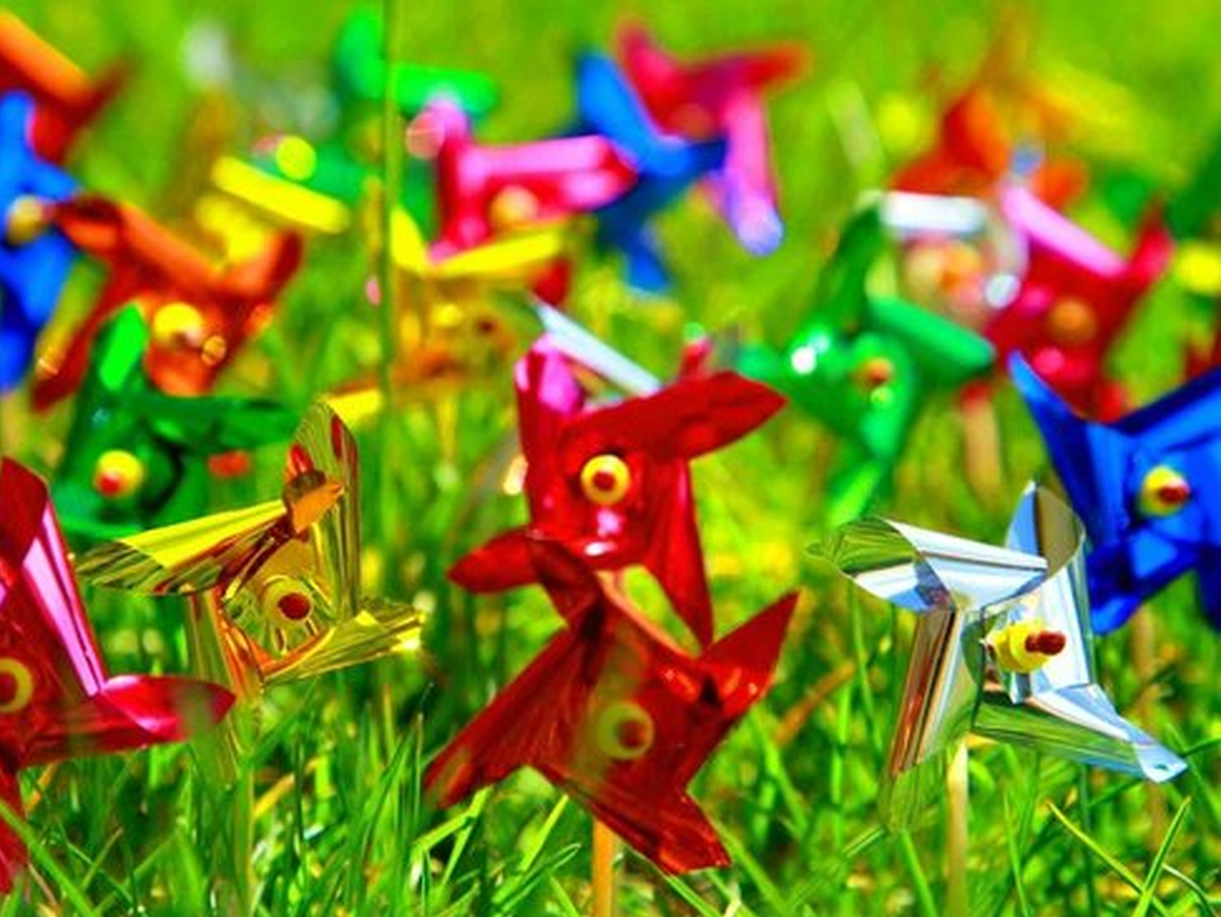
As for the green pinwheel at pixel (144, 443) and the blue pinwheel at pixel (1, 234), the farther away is the blue pinwheel.
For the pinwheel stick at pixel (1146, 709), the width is 0.4 centimetres.
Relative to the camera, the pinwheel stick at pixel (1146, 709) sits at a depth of 87.8 centimetres.
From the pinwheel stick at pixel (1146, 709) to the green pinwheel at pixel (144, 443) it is 24.8 centimetres.
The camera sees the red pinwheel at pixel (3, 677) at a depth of 74.8 centimetres.
